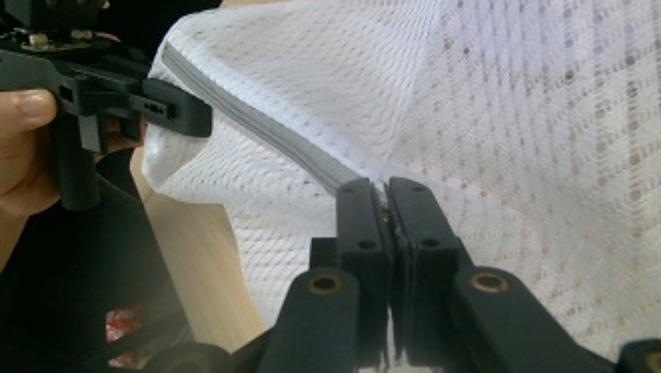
From the point at column 348, row 306, how far is the zipper @ column 260, row 118?
=> 0.11 m.
So how far is the point at column 202, row 244 from the point at column 166, row 78?
=> 0.16 m.
Need the closer of the point at column 84, row 154 and the zipper @ column 260, row 118 to the camera.
=> The zipper @ column 260, row 118.
I want to know how far the point at column 208, row 232 is from the camera.
=> 0.32 m.
Give the depth of the point at column 202, row 244 relative to the camera.
=> 0.32 m.
From this vantage point, how far off is the point at column 616, row 78?
=> 0.12 m.
How far off is the point at column 166, row 78 from whoever took this picture?
=> 0.19 m.
